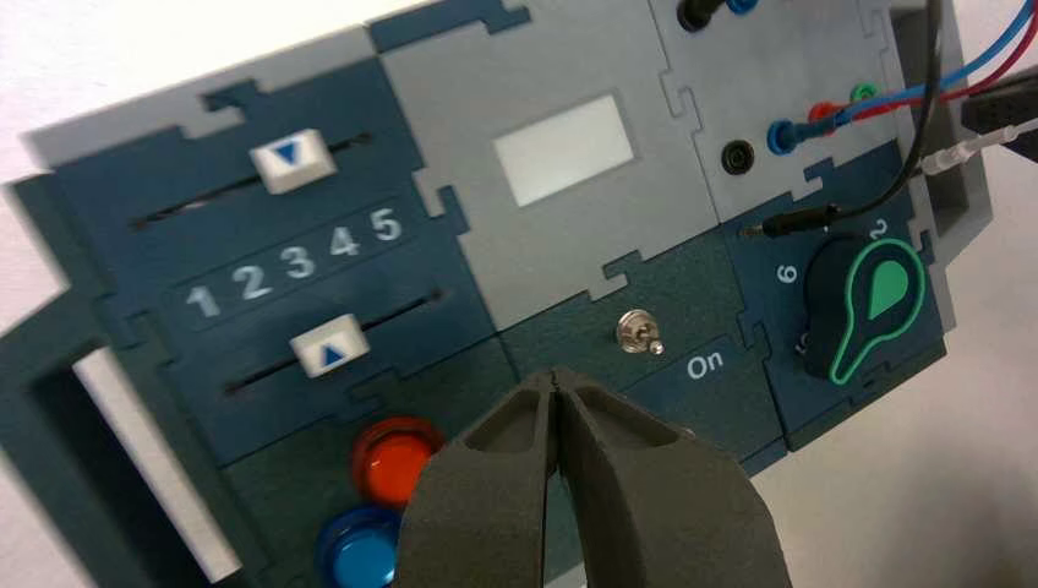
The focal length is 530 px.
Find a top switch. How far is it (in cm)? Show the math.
Pixel: (640, 332)
Opposite edges: (640, 309), (640, 353)
Apparent span = 353 - 309 = 44 px
Real span ≈ 1.7 cm
Distance from the camera = focal length * real span / apparent span = 530 * 1.7 / 44 = 20.5 cm
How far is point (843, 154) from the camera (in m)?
0.225
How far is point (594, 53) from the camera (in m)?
0.190
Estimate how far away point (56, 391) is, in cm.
15.7
